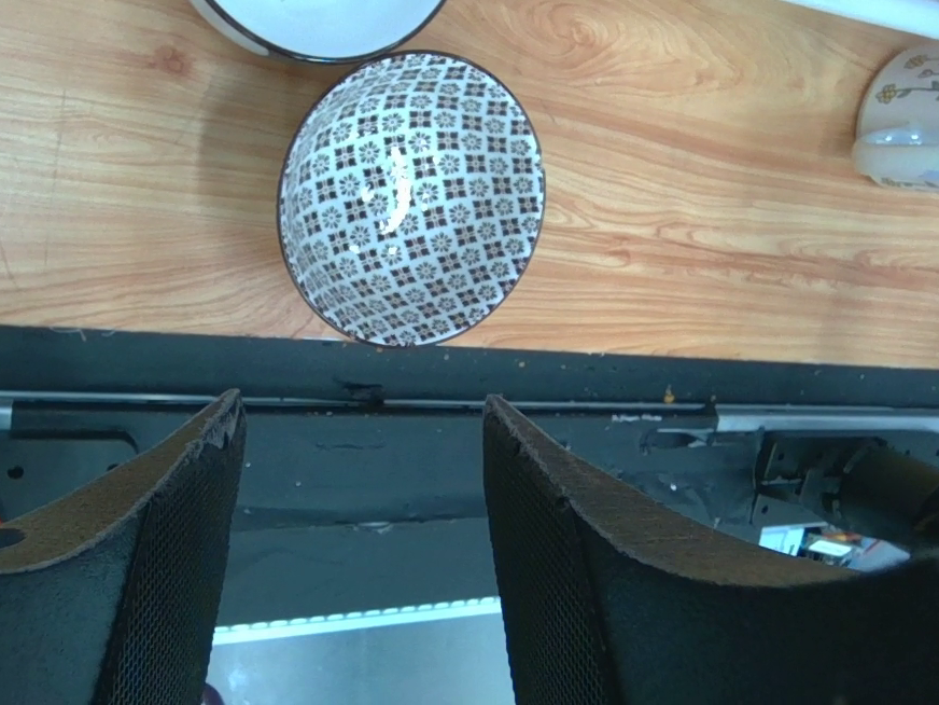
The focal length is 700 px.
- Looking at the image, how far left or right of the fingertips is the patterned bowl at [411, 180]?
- About 1.7 cm right, I think.
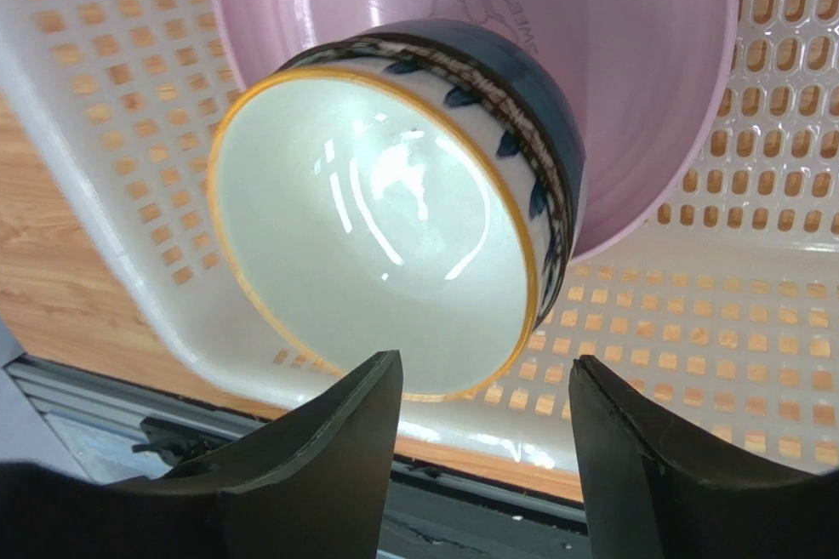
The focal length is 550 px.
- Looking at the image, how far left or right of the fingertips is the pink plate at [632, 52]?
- About 5.5 cm right, I think.
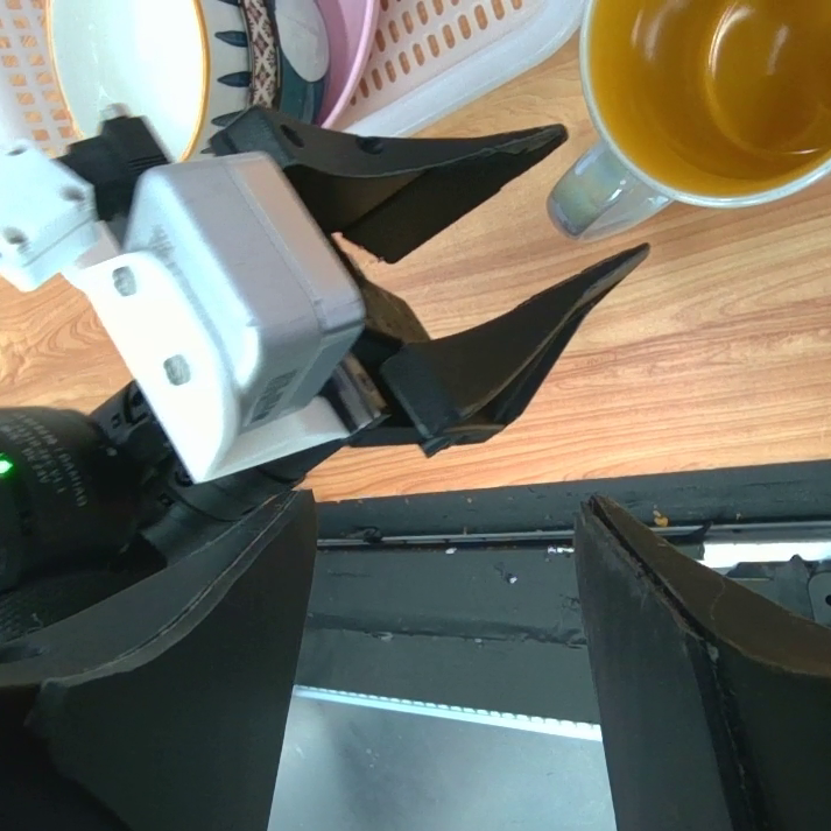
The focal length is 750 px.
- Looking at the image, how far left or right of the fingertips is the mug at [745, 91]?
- About 12.1 cm right, I think.
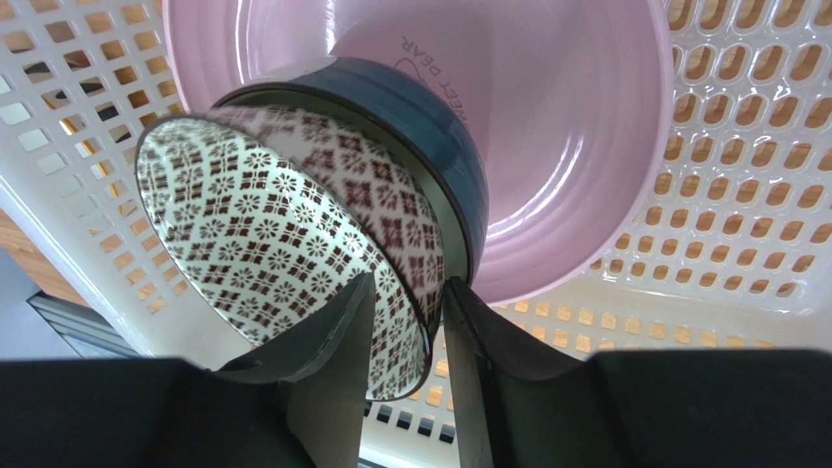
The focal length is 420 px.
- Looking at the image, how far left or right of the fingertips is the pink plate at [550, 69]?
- About 5.3 cm right, I think.
